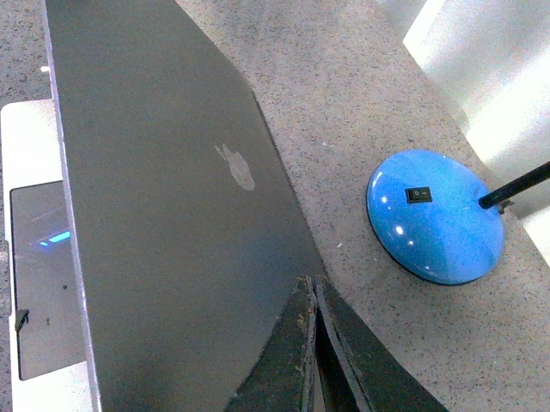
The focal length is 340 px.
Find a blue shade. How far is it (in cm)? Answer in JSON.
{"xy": [445, 239], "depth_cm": 29.9}
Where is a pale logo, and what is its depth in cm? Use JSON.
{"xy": [239, 167], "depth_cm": 22.4}
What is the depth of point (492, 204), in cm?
31.0
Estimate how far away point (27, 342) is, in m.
0.215
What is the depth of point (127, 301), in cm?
10.2
